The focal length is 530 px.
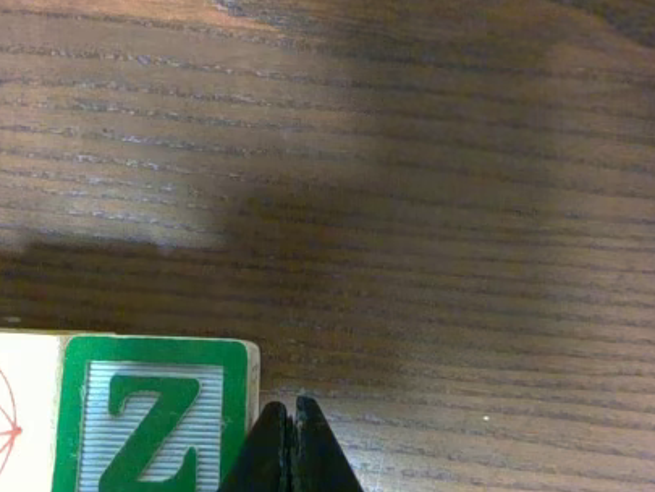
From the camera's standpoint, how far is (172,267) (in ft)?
0.363

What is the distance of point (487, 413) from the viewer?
11.8cm

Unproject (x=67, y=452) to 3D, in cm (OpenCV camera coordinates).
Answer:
(-4.0, 3.2, 7.6)

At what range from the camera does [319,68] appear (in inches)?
4.43

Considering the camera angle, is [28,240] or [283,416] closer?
[283,416]

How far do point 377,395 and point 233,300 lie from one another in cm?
3.8

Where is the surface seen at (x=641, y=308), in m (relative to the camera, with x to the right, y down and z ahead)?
(0.068, 0.014, 0.120)

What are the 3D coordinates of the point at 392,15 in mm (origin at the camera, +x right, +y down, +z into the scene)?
(13, -49, 114)

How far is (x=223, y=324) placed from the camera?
0.367 feet

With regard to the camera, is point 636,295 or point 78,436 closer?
point 78,436

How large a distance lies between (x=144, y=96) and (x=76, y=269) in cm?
4.0

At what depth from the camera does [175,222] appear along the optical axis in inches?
4.35

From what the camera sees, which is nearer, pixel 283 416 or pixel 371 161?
pixel 283 416

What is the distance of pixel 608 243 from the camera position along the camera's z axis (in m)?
0.119

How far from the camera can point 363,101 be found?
113 mm

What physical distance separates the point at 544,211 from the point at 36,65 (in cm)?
11.4

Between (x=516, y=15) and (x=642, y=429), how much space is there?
0.094 m

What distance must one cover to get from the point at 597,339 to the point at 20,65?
0.453ft

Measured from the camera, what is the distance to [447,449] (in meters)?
0.117

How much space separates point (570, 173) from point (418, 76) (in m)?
0.039

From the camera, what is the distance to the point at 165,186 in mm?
110
